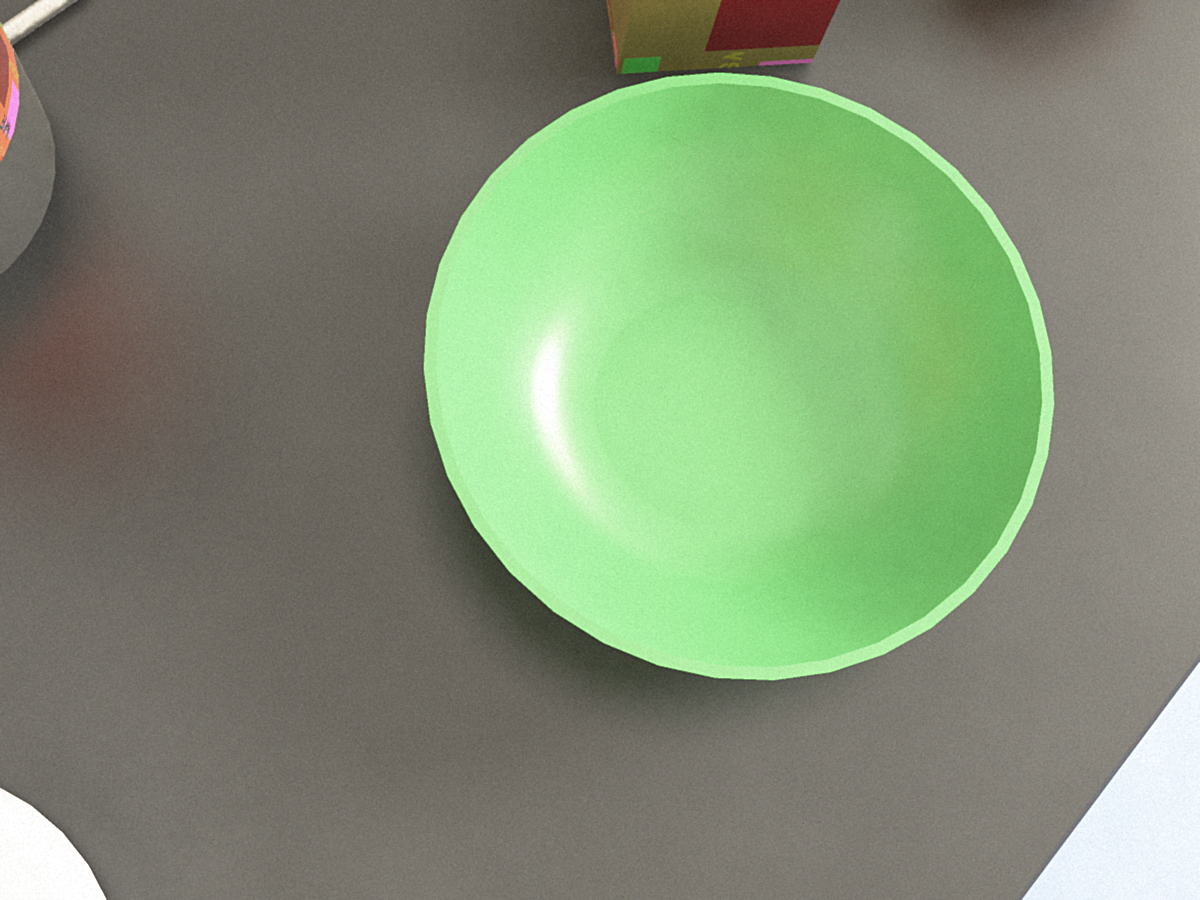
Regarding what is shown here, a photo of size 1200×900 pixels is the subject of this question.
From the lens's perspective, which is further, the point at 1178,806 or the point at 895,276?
the point at 1178,806

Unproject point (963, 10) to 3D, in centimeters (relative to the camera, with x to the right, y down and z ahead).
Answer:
(11.1, -13.4, 47.4)

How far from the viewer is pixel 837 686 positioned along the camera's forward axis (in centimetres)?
41.5

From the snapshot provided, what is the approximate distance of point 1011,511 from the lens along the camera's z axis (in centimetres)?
38.8

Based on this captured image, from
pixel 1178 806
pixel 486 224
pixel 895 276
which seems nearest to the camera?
pixel 486 224

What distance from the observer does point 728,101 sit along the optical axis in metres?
0.41

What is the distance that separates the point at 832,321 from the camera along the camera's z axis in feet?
1.44

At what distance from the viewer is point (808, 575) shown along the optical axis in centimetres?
41.0

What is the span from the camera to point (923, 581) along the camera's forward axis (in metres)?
0.39

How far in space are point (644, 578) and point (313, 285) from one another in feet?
0.40

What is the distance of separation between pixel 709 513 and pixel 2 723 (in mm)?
188

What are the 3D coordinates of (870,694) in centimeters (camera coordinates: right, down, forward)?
(7.2, 6.5, 41.5)

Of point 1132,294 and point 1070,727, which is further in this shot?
point 1132,294

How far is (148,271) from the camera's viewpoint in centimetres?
42.6

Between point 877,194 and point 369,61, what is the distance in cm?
15.0

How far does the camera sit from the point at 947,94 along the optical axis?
0.47 m

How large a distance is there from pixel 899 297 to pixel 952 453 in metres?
0.05

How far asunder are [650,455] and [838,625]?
0.07 metres

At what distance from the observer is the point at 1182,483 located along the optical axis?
440mm

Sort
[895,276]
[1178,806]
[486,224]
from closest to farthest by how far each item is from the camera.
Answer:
[486,224], [895,276], [1178,806]

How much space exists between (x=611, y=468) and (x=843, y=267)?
0.09 meters

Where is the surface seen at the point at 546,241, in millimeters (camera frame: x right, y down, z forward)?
(-14, -56, 417)

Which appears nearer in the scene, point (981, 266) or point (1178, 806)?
point (981, 266)
